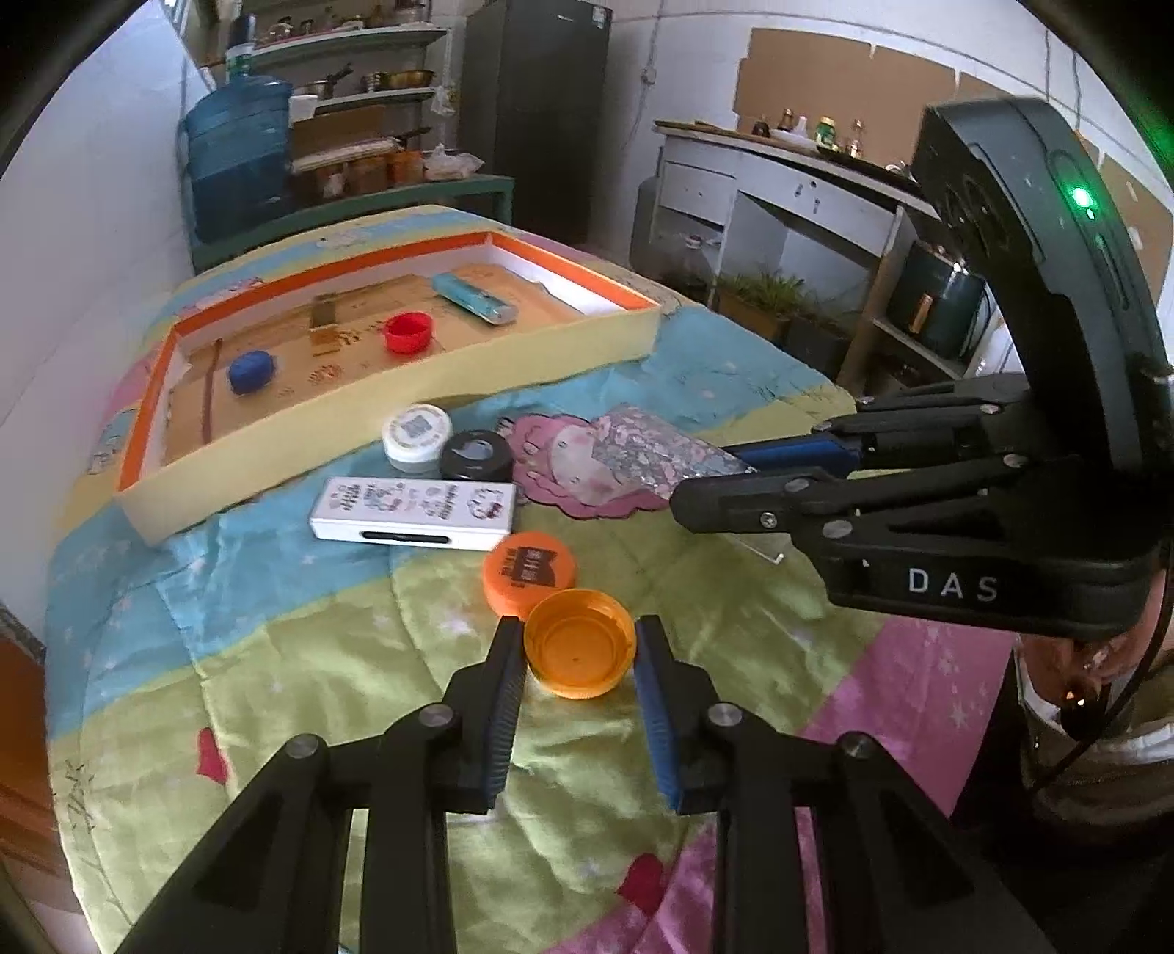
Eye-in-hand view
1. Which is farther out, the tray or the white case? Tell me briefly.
The tray.
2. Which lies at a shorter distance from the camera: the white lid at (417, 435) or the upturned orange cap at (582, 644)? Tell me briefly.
The upturned orange cap is nearer the lens.
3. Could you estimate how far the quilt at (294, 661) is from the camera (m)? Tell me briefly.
It's 0.117 m away.
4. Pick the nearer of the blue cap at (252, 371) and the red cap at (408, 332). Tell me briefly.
The blue cap, it seems.
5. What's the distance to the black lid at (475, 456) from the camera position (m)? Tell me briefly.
Depth: 0.173 m.
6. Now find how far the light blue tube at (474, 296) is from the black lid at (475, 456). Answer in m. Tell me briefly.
About 0.164 m apart.
